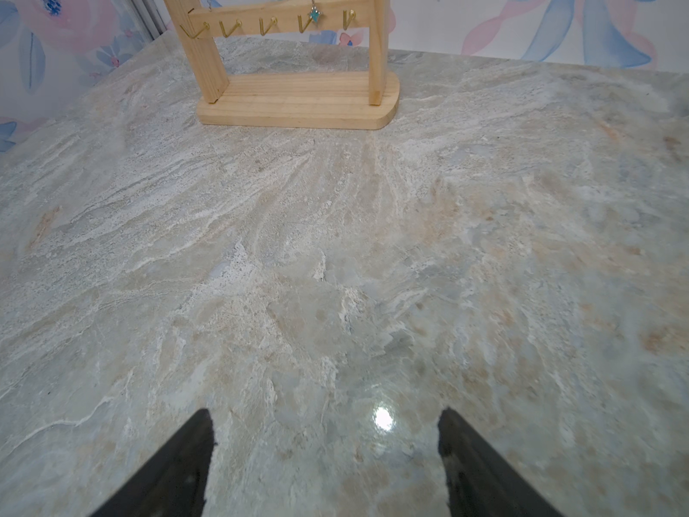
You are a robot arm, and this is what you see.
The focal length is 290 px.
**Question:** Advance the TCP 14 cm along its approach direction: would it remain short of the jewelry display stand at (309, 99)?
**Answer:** yes

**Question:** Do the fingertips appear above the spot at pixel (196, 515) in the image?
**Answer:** Yes.

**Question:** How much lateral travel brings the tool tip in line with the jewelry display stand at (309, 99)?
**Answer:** With respect to the gripper tips, the lateral displacement of the jewelry display stand at (309, 99) is 0.028 m left.

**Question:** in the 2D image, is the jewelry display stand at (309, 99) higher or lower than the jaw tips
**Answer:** In the 2D image, the jewelry display stand at (309, 99) appears higher than the jaw tips.

